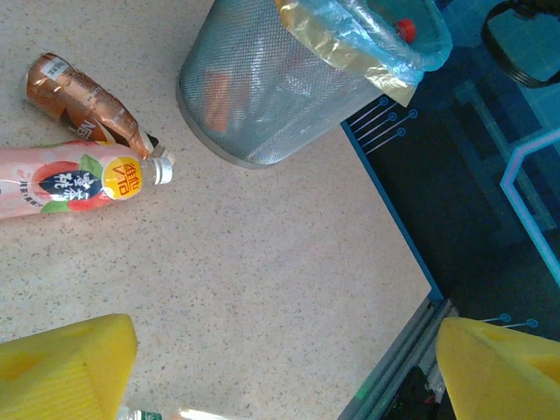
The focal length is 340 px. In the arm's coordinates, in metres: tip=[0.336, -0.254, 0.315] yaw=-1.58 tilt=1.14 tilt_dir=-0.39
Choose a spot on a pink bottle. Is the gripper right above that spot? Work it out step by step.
Pink bottle: pixel (70, 179)
Where the gripper would land: (76, 382)
Offset right in the image ~ -0.060 m
Offset up in the image ~ 0.159 m
Image right, in the arm's axes = (cos(yaw), sin(yaw)) = (cos(-1.58), sin(-1.58)) = (-0.009, -1.000)
Image up, in the arm's axes = (-sin(yaw), cos(yaw)) = (1.000, -0.009)
Move = offset right * image right + offset up * image up = -0.060 * (-0.009, -1.000) + 0.159 * (1.000, -0.009) = (0.160, 0.059) m
Goal = tip + move = (0.336, -0.254) + (0.160, 0.059) = (0.496, -0.195) m
Length of the move = sqrt(0.160**2 + 0.059**2) = 0.171 m
Lined up (within 0.02 m)? 0.171 >= 0.02, so no
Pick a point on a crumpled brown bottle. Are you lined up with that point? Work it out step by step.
Crumpled brown bottle: pixel (83, 101)
Where the gripper would land: (76, 382)
Offset right in the image ~ -0.075 m (as if seen from straight overhead; perspective puts the point's pixel right of the landing spot)
Offset up in the image ~ 0.252 m
Image right, in the arm's axes = (cos(yaw), sin(yaw)) = (cos(-1.58), sin(-1.58)) = (-0.009, -1.000)
Image up, in the arm's axes = (-sin(yaw), cos(yaw)) = (1.000, -0.009)
Move = offset right * image right + offset up * image up = -0.075 * (-0.009, -1.000) + 0.252 * (1.000, -0.009) = (0.253, 0.073) m
Goal = tip + move = (0.336, -0.254) + (0.253, 0.073) = (0.589, -0.181) m
Length of the move = sqrt(0.253**2 + 0.073**2) = 0.263 m
Lined up (within 0.02 m)? 0.263 >= 0.02, so no
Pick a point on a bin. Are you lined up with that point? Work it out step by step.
Bin: pixel (254, 96)
Where the gripper would land: (76, 382)
Offset right in the image ~ 0.082 m
Offset up in the image ~ 0.299 m
Image right, in the arm's axes = (cos(yaw), sin(yaw)) = (cos(-1.58), sin(-1.58)) = (-0.009, -1.000)
Image up, in the arm's axes = (-sin(yaw), cos(yaw)) = (1.000, -0.009)
Move = offset right * image right + offset up * image up = 0.082 * (-0.009, -1.000) + 0.299 * (1.000, -0.009) = (0.298, -0.085) m
Goal = tip + move = (0.336, -0.254) + (0.298, -0.085) = (0.634, -0.339) m
Length of the move = sqrt(0.298**2 + (-0.085)**2) = 0.310 m
Lined up (within 0.02 m)? 0.310 >= 0.02, so no
